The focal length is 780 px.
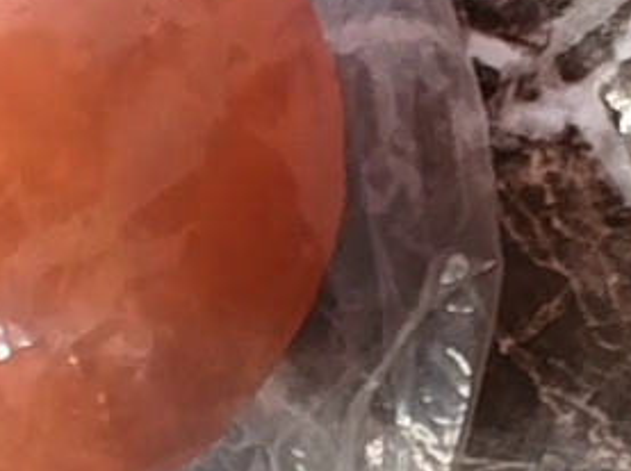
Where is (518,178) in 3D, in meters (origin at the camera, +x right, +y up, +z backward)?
(0.022, 0.006, -0.084)

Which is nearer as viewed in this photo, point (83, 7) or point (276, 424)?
point (83, 7)

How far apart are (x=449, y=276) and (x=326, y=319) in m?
0.018

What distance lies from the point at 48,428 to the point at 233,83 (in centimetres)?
4.2

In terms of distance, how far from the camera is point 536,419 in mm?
80

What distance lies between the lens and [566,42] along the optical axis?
0.262ft

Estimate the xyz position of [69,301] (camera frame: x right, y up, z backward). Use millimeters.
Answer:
(-25, -6, -75)

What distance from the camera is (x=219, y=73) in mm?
80

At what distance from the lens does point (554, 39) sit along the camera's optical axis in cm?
8.1

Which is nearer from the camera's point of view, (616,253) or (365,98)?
(616,253)

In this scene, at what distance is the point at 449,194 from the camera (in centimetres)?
9.1

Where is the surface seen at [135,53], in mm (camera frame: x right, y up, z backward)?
(-18, 19, -78)

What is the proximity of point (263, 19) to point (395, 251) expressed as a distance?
0.032 metres

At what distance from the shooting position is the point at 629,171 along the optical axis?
0.240 feet

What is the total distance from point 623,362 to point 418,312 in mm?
27

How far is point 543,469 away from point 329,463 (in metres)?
0.031

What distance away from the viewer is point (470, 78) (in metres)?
0.090

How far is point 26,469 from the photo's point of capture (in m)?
0.081

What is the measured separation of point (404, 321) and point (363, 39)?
0.038 m

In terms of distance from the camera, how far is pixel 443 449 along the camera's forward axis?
8.8cm

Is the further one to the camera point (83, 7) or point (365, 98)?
point (365, 98)
